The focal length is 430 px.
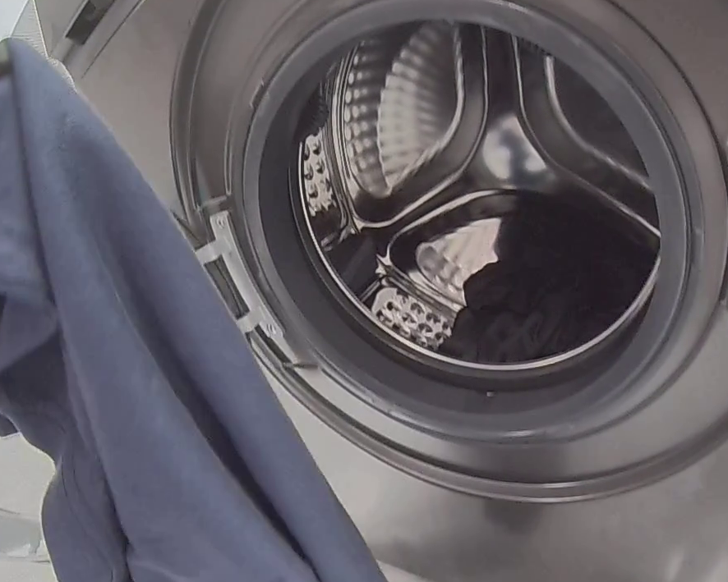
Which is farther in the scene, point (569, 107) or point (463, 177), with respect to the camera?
point (463, 177)

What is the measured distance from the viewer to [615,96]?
195 millimetres

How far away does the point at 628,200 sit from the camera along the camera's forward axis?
0.47 meters

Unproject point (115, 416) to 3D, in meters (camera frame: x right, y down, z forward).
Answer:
(-0.071, 0.034, 0.104)

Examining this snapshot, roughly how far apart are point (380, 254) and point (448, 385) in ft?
1.01

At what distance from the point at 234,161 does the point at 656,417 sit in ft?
1.17

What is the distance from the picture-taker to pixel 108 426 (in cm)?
10.4

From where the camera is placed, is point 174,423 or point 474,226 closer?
point 174,423

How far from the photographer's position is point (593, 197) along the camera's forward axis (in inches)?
18.92

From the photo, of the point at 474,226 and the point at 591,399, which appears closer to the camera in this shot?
the point at 591,399

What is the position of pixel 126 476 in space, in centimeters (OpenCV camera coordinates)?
(-7.1, 5.5, 10.8)

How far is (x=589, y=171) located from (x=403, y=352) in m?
0.29

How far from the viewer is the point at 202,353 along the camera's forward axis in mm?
124

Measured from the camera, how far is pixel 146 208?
123 mm

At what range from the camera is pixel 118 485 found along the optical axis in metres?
0.11

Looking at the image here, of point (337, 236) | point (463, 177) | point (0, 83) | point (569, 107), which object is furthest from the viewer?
point (337, 236)

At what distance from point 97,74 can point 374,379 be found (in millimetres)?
388

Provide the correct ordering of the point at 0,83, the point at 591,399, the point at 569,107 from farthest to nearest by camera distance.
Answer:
the point at 569,107 → the point at 591,399 → the point at 0,83

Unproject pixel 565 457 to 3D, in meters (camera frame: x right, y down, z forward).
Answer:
(0.162, 0.121, 0.309)

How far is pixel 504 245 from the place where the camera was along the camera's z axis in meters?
0.56

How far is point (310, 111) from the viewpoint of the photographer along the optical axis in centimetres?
32.8

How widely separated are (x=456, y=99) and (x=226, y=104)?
0.30m

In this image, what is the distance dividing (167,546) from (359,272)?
19.82 inches
